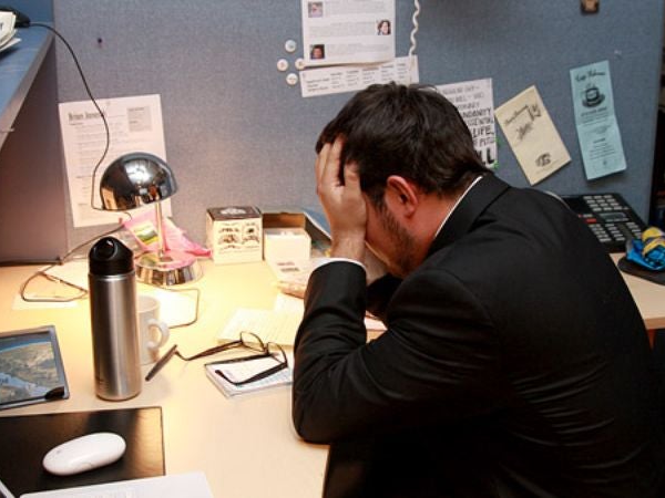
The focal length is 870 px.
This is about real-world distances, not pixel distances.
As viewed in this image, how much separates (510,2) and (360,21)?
354 mm

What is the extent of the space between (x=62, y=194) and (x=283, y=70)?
53cm

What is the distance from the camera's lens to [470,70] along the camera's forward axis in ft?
6.46

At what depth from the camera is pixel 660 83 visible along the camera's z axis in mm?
2121

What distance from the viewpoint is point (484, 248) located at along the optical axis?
42.4 inches

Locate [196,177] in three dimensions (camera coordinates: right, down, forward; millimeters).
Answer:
(-292, -154, 1893)

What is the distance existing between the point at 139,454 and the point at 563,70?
136 cm

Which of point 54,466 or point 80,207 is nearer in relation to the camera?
point 54,466

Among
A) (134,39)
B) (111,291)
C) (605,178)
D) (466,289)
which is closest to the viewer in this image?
(466,289)

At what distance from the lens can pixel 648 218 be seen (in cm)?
226

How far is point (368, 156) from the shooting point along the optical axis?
1267 mm

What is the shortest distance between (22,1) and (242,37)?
16.8 inches

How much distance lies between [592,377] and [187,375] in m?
0.63

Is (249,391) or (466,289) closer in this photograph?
(466,289)

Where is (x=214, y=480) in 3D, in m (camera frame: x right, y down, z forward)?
(-0.15, 0.29, 1.09)

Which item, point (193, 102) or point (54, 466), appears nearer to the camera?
point (54, 466)

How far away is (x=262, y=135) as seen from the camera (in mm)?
1900

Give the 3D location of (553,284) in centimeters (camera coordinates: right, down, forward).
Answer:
(27, 4, 107)

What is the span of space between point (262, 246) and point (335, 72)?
408 millimetres

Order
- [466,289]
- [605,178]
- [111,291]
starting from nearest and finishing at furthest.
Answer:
[466,289]
[111,291]
[605,178]

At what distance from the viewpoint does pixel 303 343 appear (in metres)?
1.25

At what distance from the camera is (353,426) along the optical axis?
3.69 ft

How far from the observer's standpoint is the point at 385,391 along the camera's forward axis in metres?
1.09
